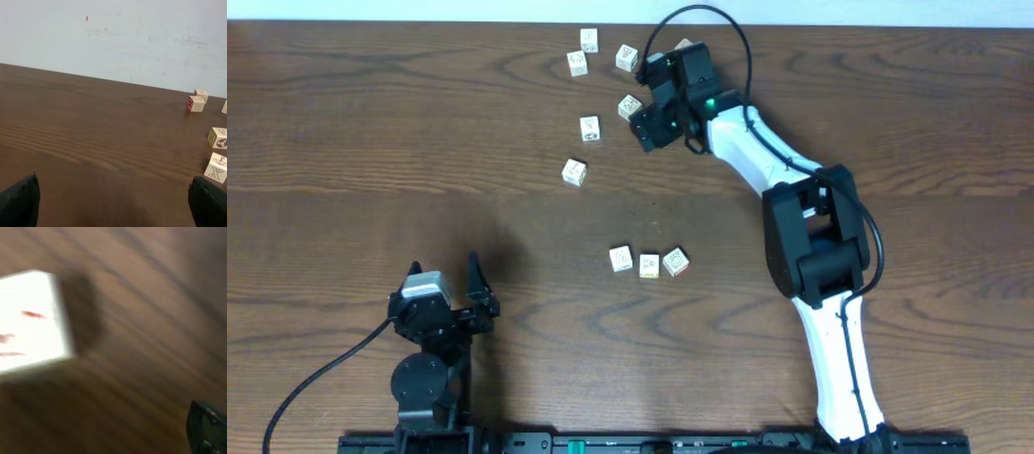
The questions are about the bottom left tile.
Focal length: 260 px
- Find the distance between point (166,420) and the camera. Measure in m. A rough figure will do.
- It's about 0.11 m away.
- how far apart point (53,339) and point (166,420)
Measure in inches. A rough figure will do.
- The distance is about 2 in.
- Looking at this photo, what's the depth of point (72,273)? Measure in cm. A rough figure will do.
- Depth: 12 cm.
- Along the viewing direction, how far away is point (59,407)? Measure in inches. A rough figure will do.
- Approximately 4 in.
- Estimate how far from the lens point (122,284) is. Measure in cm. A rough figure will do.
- Its depth is about 12 cm.
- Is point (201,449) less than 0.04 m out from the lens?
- no
